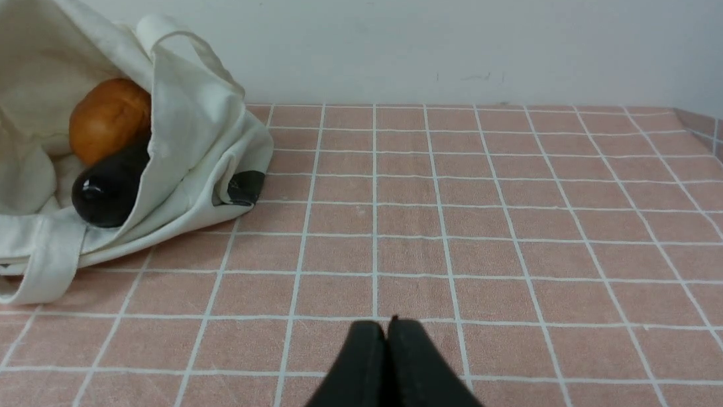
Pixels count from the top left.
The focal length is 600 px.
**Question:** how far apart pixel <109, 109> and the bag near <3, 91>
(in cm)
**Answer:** 6.9 centimeters

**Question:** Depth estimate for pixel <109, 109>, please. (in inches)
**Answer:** 17.0 inches

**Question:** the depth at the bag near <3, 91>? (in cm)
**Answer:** 41.9 centimeters

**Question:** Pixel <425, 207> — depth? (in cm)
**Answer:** 46.3 centimeters

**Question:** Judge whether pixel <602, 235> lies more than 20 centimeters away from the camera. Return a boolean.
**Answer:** True

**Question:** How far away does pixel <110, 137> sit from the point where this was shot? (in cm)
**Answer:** 42.7 centimeters

